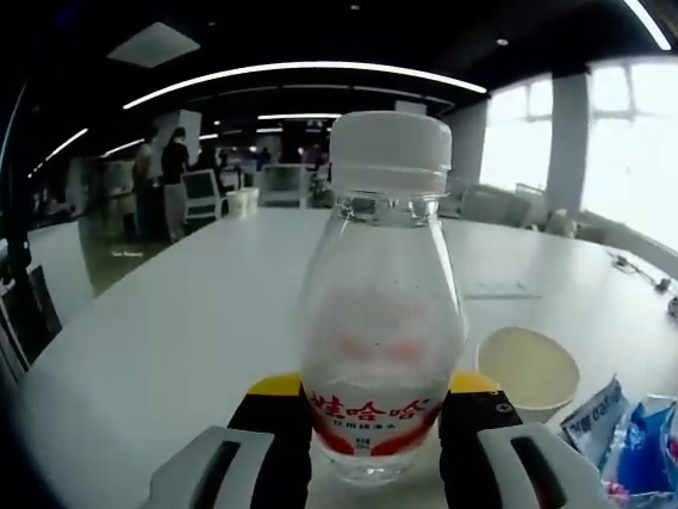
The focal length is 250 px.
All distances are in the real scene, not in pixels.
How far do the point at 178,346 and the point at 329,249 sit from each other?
9.28 inches

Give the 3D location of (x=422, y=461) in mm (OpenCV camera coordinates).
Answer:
(50, 134, 116)

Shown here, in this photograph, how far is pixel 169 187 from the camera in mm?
2436

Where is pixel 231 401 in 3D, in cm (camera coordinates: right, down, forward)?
(-8.8, 11.2, 16.2)

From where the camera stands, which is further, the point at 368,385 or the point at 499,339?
the point at 499,339

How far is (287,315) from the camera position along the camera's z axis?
0.930ft

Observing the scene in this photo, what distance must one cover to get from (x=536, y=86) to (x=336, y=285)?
4.050m

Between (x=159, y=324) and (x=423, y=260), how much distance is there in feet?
1.007

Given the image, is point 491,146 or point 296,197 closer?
point 296,197

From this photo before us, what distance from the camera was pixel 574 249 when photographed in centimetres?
66.6

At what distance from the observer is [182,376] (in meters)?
0.176

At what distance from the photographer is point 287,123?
9.562ft

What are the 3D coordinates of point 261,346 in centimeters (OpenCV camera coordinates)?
(-7.7, 8.8, 22.8)

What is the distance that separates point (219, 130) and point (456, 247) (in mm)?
3356

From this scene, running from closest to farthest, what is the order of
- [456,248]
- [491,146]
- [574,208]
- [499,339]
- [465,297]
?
[499,339]
[465,297]
[456,248]
[574,208]
[491,146]

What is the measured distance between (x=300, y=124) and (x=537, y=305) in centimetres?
325.2

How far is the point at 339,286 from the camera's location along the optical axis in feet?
0.222

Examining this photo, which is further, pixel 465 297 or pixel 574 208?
pixel 574 208

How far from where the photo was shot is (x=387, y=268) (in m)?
0.064

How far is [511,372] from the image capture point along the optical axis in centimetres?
12.1

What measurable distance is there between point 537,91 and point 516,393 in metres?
3.957

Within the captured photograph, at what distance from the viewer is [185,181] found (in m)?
2.240

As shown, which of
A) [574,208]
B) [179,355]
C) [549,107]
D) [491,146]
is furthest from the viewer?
[491,146]
